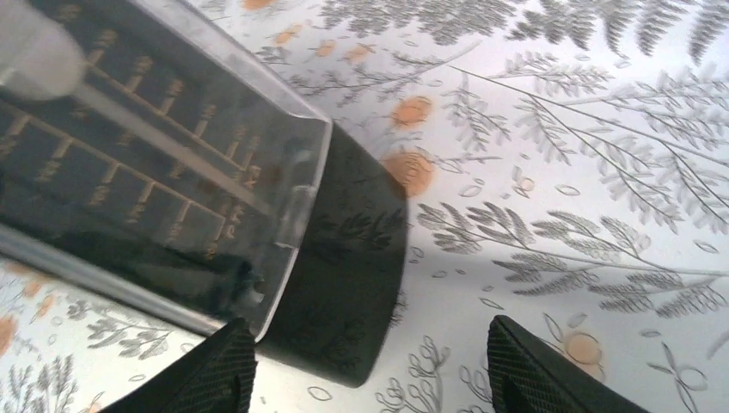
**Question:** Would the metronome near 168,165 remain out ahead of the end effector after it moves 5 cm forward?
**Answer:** No.

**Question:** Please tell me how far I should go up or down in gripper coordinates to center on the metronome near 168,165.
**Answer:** It's 4.0 cm up.

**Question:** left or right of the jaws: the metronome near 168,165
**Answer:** It's left for the metronome near 168,165.

